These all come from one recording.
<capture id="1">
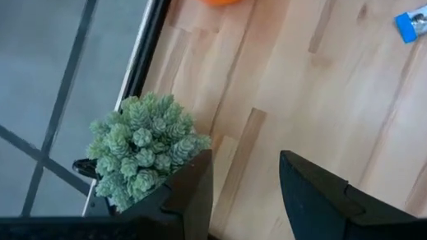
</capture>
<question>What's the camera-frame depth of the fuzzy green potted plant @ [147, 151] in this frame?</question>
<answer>about 288 millimeters</answer>
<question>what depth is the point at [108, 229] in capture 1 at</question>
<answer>about 36 millimeters</answer>
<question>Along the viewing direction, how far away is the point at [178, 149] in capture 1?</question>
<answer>about 301 millimeters</answer>
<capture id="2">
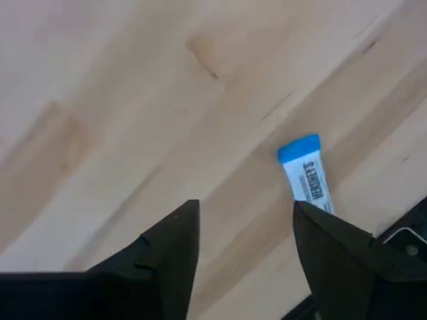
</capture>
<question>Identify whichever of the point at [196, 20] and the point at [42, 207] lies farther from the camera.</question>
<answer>the point at [42, 207]</answer>
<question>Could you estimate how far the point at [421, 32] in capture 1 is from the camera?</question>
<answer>about 297 millimeters</answer>
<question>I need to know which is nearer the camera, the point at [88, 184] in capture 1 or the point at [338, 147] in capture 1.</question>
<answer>the point at [338, 147] in capture 1</answer>
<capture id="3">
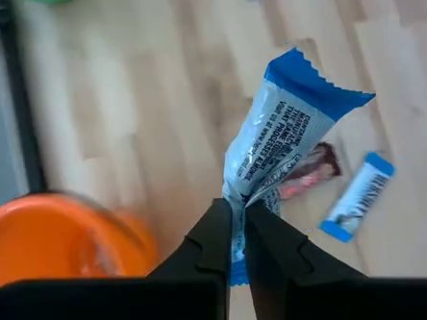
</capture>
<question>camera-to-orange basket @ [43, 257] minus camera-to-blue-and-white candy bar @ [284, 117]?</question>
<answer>about 248 millimeters</answer>
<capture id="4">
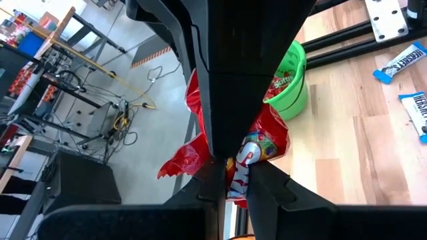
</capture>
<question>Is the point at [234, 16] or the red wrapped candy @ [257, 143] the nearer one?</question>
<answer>the point at [234, 16]</answer>
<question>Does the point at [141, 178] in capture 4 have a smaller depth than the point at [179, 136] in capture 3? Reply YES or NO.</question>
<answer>NO</answer>
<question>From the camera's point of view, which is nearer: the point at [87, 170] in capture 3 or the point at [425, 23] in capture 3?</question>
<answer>the point at [425, 23] in capture 3</answer>
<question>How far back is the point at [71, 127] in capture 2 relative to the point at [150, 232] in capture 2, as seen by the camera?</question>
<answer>about 136 millimeters</answer>
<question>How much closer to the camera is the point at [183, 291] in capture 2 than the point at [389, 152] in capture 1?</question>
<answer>237 millimeters</answer>
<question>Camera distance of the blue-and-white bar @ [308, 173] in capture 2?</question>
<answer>about 221 millimeters</answer>
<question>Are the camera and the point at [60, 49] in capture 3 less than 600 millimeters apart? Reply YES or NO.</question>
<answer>YES</answer>
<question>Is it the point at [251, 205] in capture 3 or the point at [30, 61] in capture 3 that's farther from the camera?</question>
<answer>the point at [30, 61] in capture 3</answer>
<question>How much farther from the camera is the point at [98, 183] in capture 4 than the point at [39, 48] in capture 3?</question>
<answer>1671 millimeters</answer>
